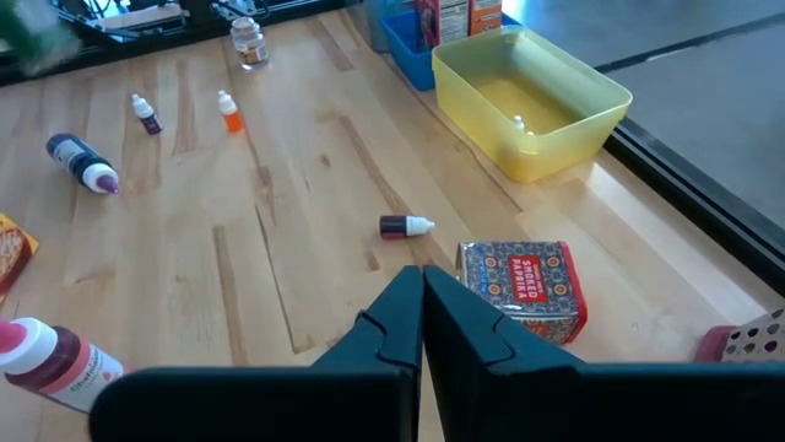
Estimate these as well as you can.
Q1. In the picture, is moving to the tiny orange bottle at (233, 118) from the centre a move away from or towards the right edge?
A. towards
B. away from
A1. B.

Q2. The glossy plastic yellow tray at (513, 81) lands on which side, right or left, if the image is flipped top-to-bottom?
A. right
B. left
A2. A.

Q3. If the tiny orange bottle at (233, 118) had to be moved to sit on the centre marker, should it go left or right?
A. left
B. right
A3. B.

